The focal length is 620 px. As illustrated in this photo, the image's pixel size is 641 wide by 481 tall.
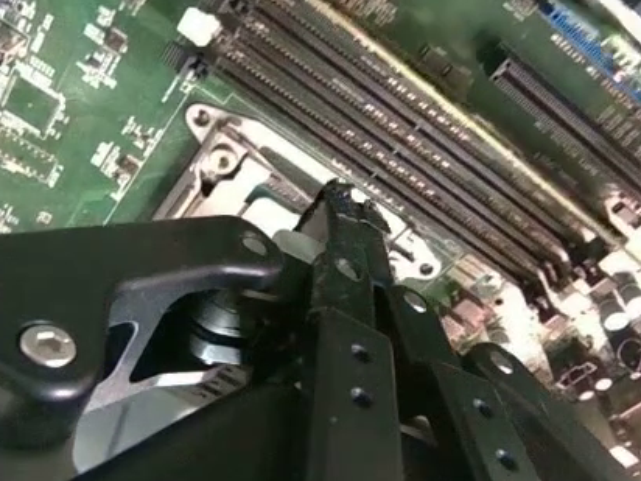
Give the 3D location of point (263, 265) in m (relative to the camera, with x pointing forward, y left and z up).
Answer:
(0.107, 0.010, -0.004)

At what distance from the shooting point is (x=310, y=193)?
203 mm

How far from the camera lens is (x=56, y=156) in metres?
0.202

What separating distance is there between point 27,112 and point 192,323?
0.411 feet

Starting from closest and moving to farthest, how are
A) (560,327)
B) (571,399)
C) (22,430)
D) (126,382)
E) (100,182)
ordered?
(22,430) < (126,382) < (100,182) < (560,327) < (571,399)

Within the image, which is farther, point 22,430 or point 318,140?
point 318,140

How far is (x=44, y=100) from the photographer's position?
19.1 centimetres

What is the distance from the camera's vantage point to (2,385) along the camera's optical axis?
64 millimetres

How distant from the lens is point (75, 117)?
19.4 centimetres

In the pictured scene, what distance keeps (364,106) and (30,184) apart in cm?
11.6

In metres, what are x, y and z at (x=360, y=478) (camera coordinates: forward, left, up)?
(0.068, -0.004, -0.026)

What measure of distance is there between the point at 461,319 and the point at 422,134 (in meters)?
0.077

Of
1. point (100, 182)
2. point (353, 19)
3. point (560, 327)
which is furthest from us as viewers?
point (560, 327)

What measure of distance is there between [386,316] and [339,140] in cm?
8.7

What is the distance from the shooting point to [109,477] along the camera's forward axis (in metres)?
0.062

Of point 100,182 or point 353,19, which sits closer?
point 353,19

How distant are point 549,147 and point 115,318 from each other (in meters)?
0.154

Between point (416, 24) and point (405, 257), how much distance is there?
78 mm

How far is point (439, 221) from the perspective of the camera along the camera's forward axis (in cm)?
20.8

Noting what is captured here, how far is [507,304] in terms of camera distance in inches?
9.09

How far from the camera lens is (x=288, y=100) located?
186 mm

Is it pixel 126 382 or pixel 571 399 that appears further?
pixel 571 399

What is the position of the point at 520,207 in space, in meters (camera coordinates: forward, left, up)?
(0.203, -0.065, 0.010)
